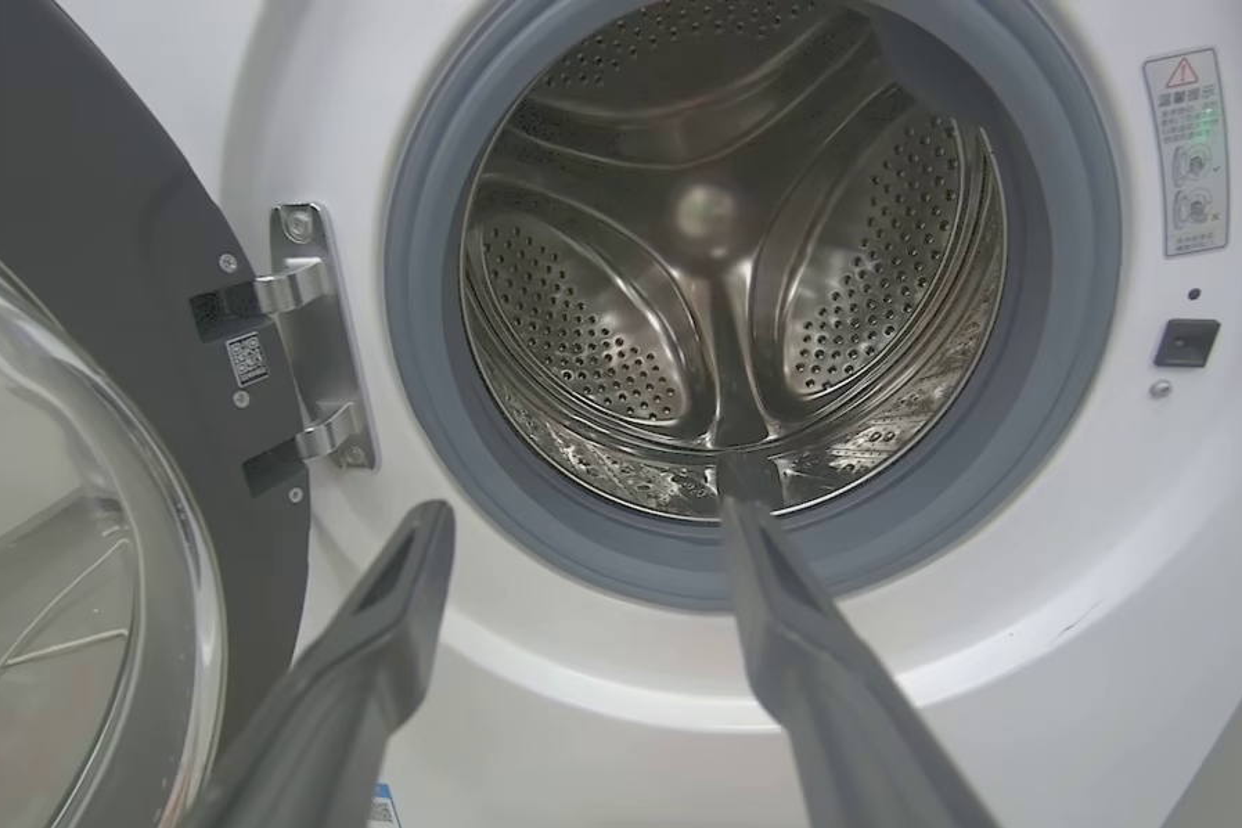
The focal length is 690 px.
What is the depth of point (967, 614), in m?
0.394
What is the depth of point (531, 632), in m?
0.443
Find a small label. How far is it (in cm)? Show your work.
Pixel: (1185, 94)
Edge pixels: (1180, 54), (1202, 251)
Apparent size = sqrt((1202 - 1180)^2 + (251 - 54)^2) = 198 px
Real size: about 8.1 cm
Distance from the camera = focal length * real size / apparent size = 690 * 8.1 / 198 = 28.2 cm
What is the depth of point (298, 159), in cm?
32.0
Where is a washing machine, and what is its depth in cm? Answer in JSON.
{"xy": [212, 279], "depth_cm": 28.1}
